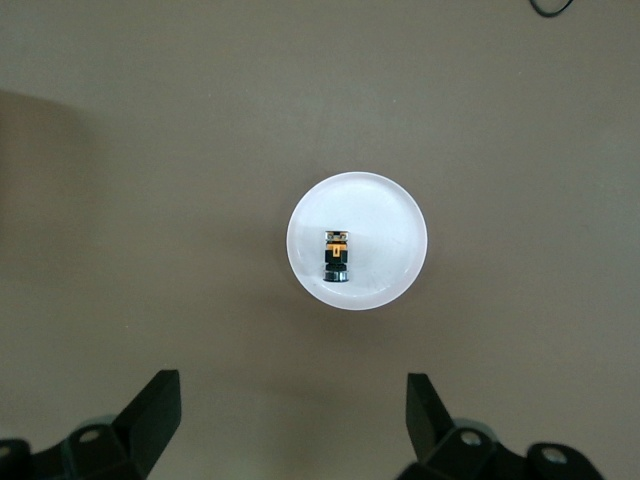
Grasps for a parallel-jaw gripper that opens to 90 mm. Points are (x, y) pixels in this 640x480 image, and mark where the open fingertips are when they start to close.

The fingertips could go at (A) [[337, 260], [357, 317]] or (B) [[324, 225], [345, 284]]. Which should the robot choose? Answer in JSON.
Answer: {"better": "B", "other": "finger_hits_object"}

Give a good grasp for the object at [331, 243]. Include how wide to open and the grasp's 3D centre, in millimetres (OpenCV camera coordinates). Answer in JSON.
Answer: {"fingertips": [[318, 254], [354, 255]], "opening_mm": 48, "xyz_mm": [19, 18, 523]}

